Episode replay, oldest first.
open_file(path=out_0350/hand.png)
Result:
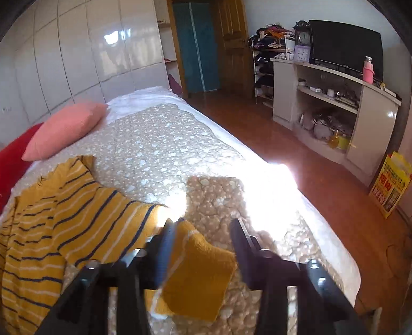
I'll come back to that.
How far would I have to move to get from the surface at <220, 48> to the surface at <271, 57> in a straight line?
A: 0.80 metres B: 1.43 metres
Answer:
B
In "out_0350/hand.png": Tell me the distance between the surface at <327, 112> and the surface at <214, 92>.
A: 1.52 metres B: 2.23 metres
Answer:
B
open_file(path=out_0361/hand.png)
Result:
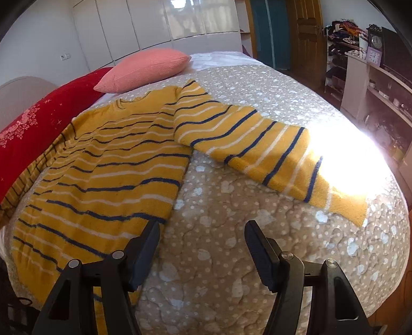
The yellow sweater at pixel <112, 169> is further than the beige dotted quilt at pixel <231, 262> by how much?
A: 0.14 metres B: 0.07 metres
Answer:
B
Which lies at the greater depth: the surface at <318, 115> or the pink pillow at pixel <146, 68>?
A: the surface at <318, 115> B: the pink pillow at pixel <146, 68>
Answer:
B
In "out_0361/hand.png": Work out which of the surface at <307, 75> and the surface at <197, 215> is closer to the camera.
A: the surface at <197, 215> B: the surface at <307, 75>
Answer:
A
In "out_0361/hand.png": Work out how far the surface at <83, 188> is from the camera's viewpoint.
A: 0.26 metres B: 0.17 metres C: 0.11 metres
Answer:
B
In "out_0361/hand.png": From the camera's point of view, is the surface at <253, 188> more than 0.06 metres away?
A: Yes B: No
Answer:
A
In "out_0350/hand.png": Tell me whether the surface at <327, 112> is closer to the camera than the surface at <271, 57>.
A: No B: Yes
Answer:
B
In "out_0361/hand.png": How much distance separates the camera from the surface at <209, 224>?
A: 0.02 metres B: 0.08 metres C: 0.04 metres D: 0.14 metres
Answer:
D
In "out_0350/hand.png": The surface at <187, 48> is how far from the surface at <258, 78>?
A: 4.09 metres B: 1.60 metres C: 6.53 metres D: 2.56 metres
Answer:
B
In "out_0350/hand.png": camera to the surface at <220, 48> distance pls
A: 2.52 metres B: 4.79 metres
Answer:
A
